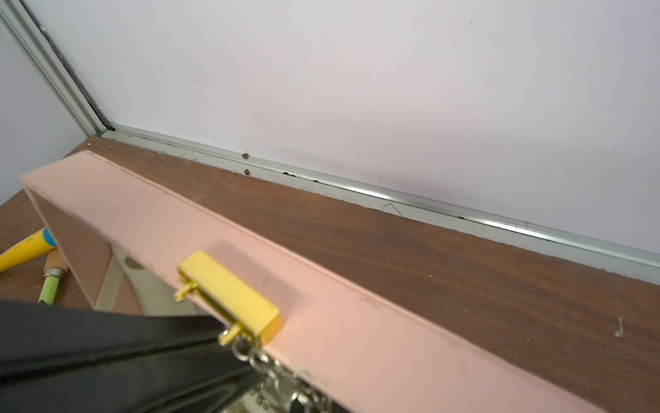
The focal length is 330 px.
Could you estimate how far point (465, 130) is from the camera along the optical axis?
0.333 meters

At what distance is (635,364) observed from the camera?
298mm

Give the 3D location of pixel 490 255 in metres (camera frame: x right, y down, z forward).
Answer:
(0.174, 0.049, 0.374)

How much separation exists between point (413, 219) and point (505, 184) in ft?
0.339

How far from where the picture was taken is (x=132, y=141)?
1.862 ft

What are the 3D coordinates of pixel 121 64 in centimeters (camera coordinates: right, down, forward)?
(-31.0, -19.6, 46.5)

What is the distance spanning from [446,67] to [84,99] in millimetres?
597

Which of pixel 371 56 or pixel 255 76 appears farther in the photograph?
pixel 255 76

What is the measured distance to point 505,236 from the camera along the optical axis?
38.6 centimetres

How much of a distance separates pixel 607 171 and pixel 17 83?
2.528ft

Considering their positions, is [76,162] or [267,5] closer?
[76,162]

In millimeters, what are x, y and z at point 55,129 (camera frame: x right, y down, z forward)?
(-482, -126, 542)

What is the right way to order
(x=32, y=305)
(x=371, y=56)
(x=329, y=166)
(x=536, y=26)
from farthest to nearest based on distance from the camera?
(x=329, y=166) → (x=371, y=56) → (x=536, y=26) → (x=32, y=305)

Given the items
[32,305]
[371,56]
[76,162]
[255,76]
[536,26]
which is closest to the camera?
[32,305]

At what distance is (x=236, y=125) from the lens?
45.8cm

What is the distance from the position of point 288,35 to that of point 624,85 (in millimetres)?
286

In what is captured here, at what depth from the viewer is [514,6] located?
0.252 metres

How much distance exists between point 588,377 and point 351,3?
0.361 metres

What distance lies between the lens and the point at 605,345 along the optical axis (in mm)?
309

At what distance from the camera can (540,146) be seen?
1.044 ft

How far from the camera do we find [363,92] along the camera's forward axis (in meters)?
0.346

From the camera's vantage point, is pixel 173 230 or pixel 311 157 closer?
pixel 173 230

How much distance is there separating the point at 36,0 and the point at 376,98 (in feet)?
1.655
